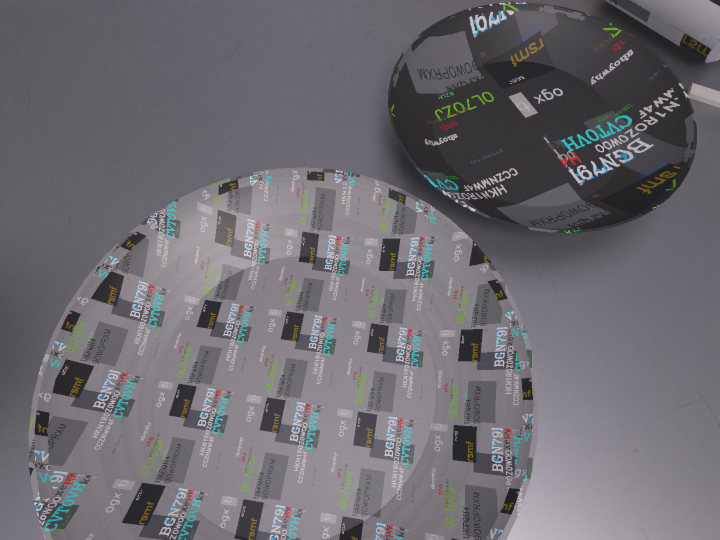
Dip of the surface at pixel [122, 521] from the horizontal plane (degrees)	35
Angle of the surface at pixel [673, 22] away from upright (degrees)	14
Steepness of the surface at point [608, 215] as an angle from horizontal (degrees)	38
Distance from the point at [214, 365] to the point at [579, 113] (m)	0.31
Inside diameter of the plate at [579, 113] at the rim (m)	0.20
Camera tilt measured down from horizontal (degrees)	65
